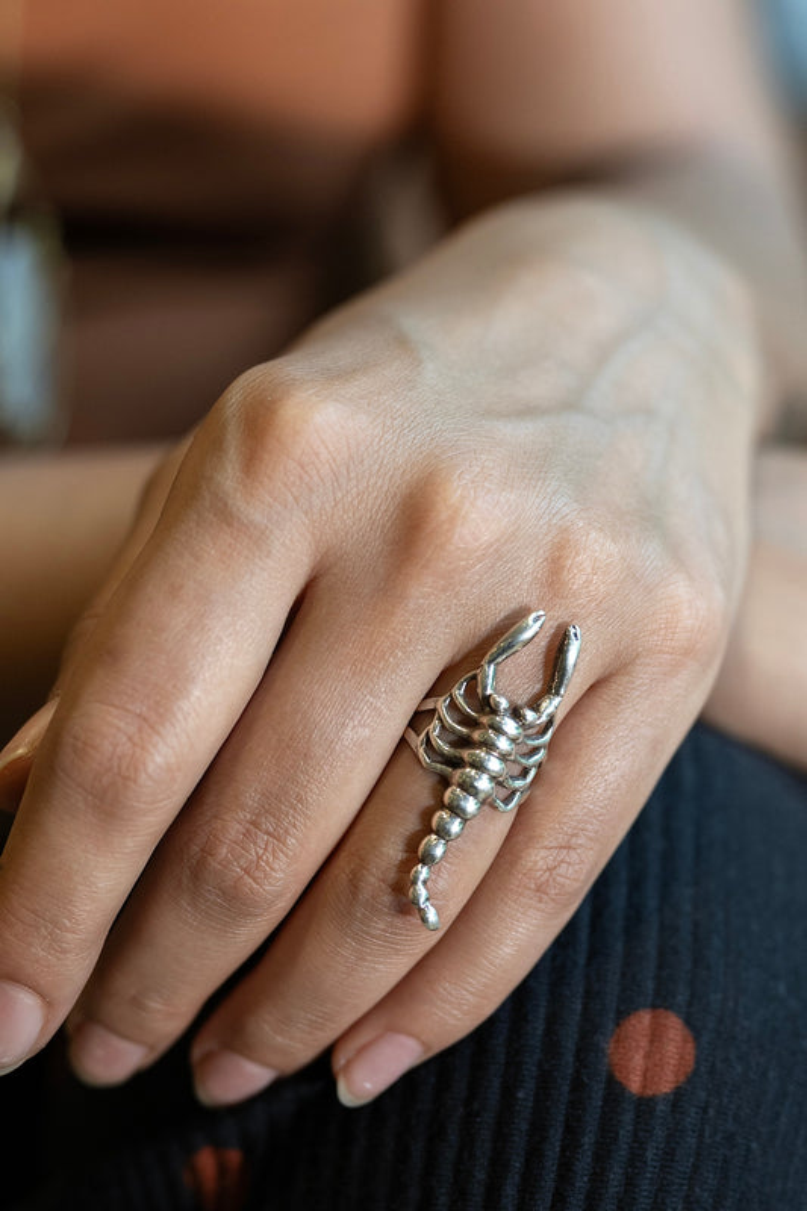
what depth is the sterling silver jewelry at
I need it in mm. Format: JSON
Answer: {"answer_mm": 212}
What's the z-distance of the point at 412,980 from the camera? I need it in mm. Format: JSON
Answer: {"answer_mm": 228}
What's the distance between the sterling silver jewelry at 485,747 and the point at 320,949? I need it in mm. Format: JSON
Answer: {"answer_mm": 36}
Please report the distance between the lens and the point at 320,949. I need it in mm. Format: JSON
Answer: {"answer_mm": 220}
